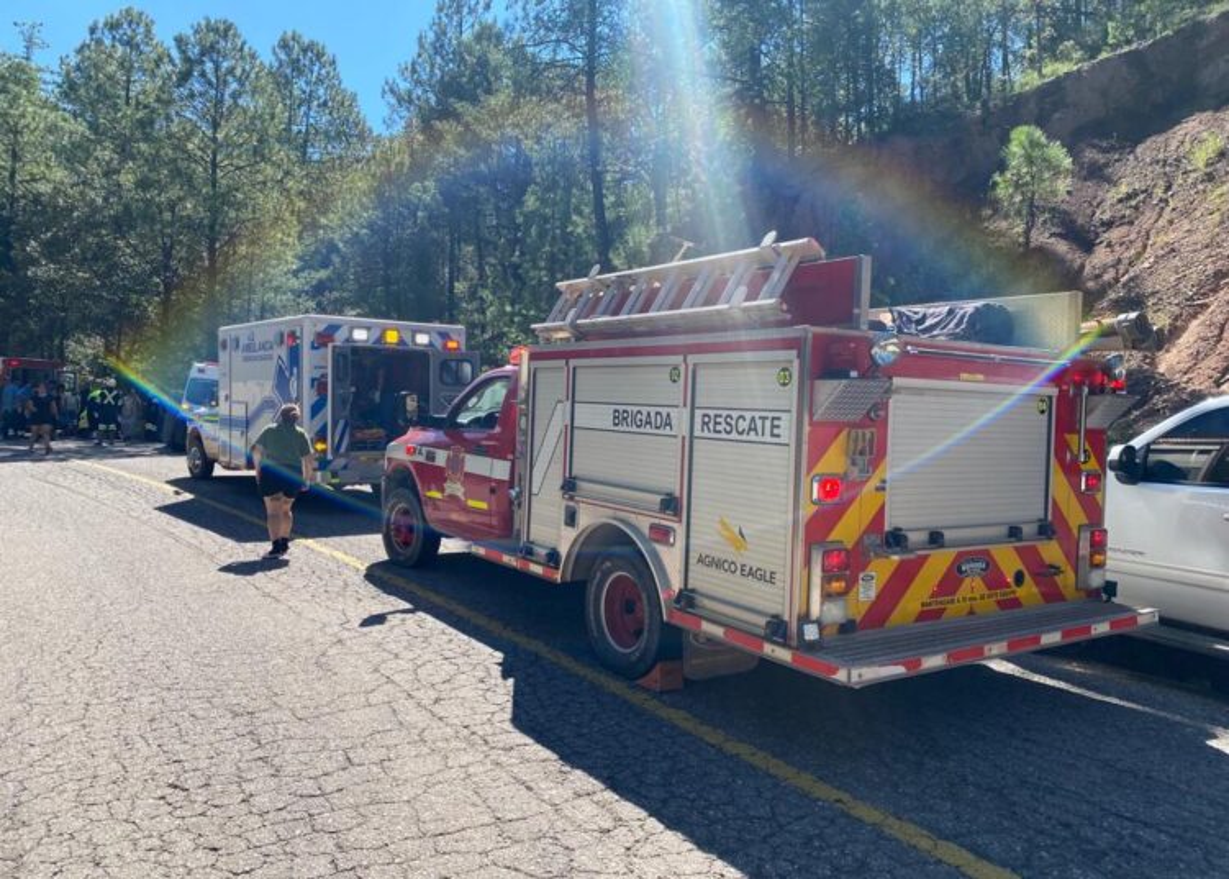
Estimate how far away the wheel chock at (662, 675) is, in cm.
580.1
